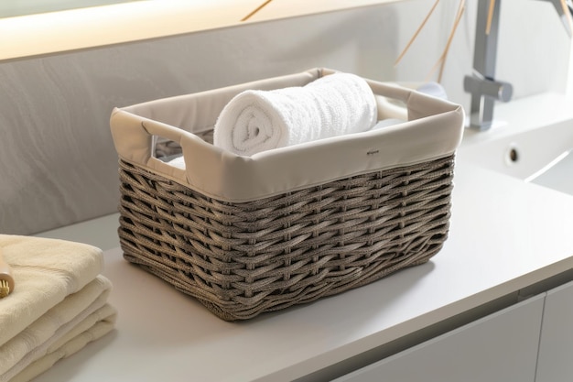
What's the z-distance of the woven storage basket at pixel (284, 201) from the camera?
about 125 centimetres

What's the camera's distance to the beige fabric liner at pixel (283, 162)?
about 123 centimetres

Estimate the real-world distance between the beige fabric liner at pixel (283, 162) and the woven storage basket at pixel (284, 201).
about 4 centimetres

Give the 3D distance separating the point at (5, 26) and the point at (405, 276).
about 55 centimetres

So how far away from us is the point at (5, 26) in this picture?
about 144 centimetres

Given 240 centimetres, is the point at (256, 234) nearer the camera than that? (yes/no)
yes

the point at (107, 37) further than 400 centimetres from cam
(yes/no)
no

